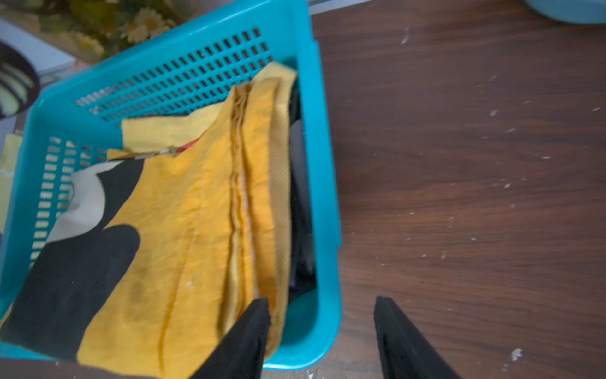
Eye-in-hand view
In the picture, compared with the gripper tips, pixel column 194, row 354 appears lower.
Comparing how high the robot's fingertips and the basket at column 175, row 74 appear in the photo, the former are lower.
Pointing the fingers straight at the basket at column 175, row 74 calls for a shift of 140 mm to the left and 90 mm up.
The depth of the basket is 221 mm.
